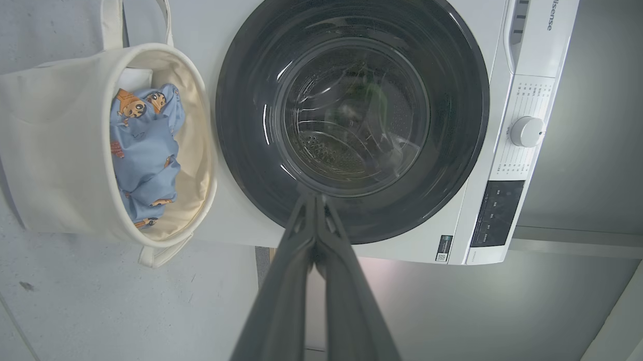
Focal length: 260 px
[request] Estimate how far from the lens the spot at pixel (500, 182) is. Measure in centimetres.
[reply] 49.8 centimetres
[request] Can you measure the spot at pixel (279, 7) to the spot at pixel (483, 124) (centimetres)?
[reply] 40.6 centimetres
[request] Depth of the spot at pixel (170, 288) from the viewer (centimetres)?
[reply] 74.0 centimetres
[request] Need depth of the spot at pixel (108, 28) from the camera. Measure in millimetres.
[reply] 306 millimetres
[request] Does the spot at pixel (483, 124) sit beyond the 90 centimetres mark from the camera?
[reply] No
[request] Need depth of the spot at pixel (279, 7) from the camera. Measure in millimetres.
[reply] 419 millimetres
